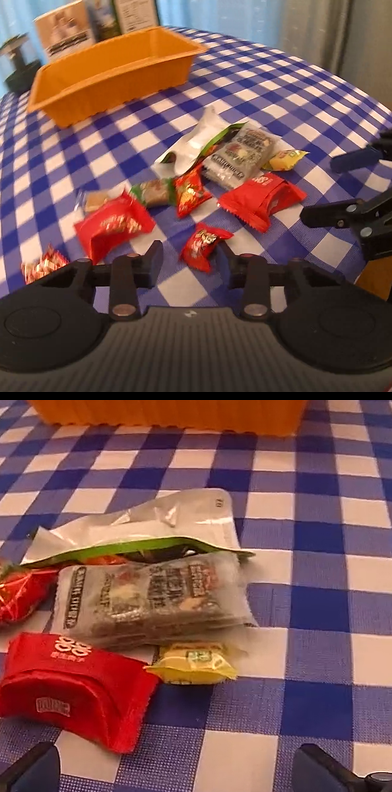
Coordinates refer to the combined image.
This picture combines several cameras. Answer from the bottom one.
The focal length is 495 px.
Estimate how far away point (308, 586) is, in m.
0.228
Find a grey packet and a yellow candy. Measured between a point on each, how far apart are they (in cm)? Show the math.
Grey packet: pixel (150, 599), depth: about 20.3 cm
Yellow candy: pixel (193, 665), depth: about 18.0 cm
Difference across the image: about 3.1 cm
Depth difference = 20.3 - 18.0 = 2.3 cm
Distance = sqrt(difference across the image^2 + depth difference^2) = sqrt(3.1^2 + 2.3^2) = 3.9 cm
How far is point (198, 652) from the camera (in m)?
0.189
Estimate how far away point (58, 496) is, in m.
0.308
